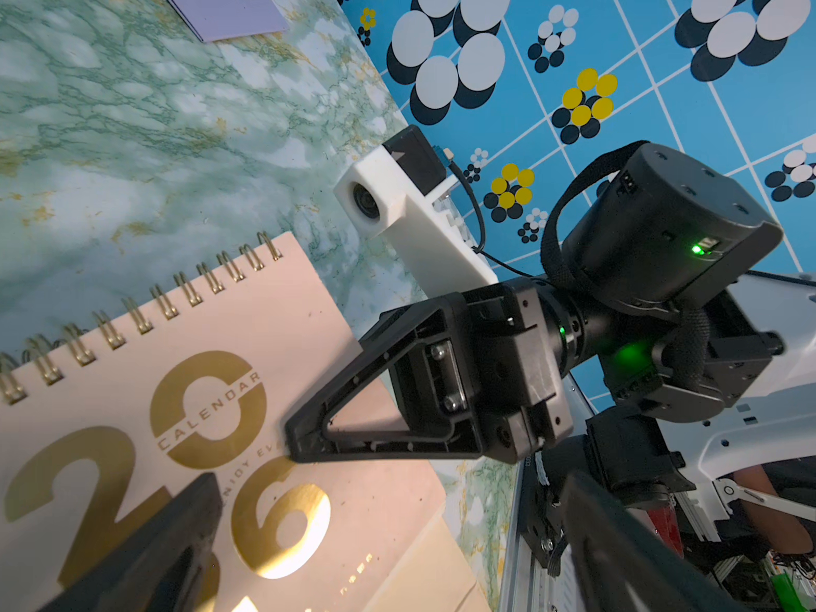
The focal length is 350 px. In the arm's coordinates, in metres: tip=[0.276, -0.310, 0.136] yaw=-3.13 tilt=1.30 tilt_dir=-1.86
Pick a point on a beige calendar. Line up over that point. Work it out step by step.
Beige calendar: at (16, 482)
Spot straight below the gripper: (275, 517)
Gap right in the picture ≈ -0.070 m
Gap up in the picture ≈ 0.001 m
Picture right, in the arm's axes = (cos(yaw), sin(yaw)) = (cos(-3.13), sin(-3.13)) = (-1.000, -0.012)
Picture up, in the arm's axes = (-sin(yaw), cos(yaw)) = (0.012, -1.000)
Move = gap right × picture right + gap up × picture up = -0.070 × (-1.000, -0.012) + 0.001 × (0.012, -1.000) = (0.070, 0.000) m
New position = tip + move = (0.276, -0.310) + (0.070, 0.000) = (0.346, -0.310) m
Length of the move = √(0.070² + 0.000²) = 0.070 m
Lined up already (within 0.02 m)? 0.070 ≥ 0.02, so no
